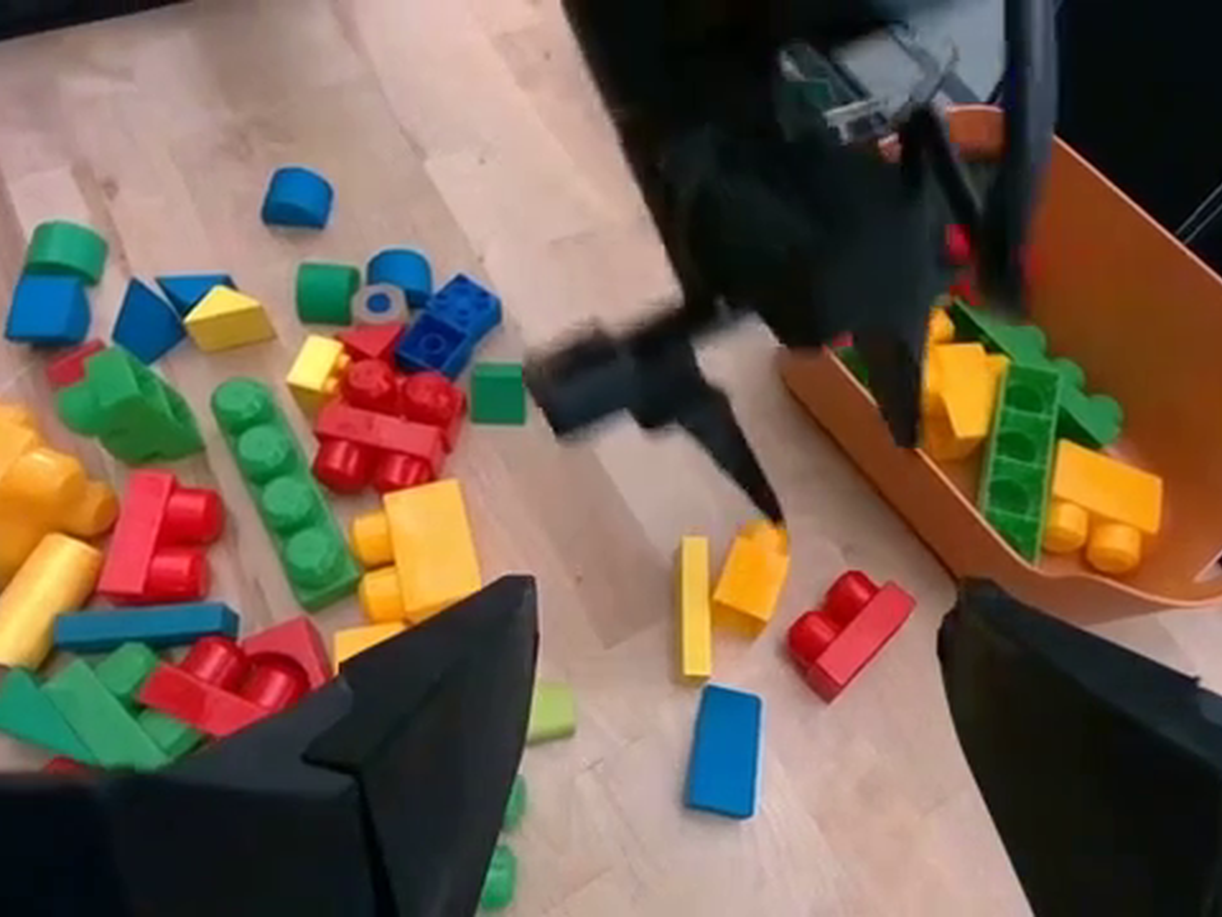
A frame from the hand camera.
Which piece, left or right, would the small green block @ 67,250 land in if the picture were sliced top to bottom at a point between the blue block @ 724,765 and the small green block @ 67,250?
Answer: Left.
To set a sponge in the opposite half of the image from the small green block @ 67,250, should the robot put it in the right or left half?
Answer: Right.
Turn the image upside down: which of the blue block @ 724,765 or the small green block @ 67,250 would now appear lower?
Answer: The small green block.
